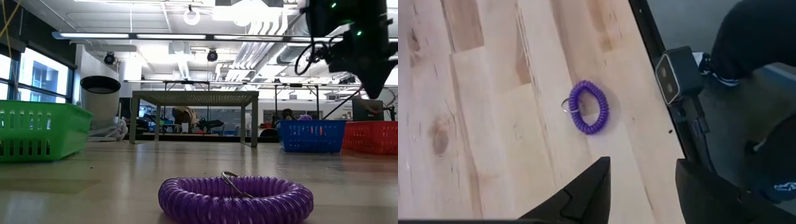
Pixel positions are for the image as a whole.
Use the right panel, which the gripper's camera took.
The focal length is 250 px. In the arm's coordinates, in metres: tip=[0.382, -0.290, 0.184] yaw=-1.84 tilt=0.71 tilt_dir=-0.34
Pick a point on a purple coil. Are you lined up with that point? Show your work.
Purple coil: pixel (586, 107)
Where the gripper would land if lowered vertically: (622, 202)
Error right in the image ≈ -0.039 m
Error up in the image ≈ 0.101 m
Image right, in the arm's axes = (cos(yaw), sin(yaw)) = (cos(-1.84), sin(-1.84)) = (-0.266, -0.964)
Image up, in the arm's axes = (-sin(yaw), cos(yaw)) = (0.964, -0.266)
Move = error right * image right + error up * image up = -0.039 * (-0.266, -0.964) + 0.101 * (0.964, -0.266) = (0.108, 0.011) m
Goal = tip + move = (0.382, -0.290) + (0.108, 0.011) = (0.490, -0.279) m
Length of the move = sqrt(0.108^2 + 0.011^2) = 0.109 m
Lined up (within 0.02 m)? 0.109 >= 0.02, so no
